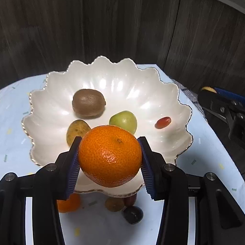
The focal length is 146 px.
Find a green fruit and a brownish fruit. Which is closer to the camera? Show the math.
Green fruit: at (123, 120), depth ~ 23.0 cm
Brownish fruit: at (113, 204), depth ~ 16.6 cm
Comparison: 16.6 < 23.0
Closer to the camera: brownish fruit
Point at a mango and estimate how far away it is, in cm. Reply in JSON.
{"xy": [76, 131], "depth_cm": 22.4}
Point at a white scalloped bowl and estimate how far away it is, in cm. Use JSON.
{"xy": [135, 89], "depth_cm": 32.2}
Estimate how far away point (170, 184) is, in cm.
6.1
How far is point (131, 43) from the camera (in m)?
0.473
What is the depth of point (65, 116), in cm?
28.1
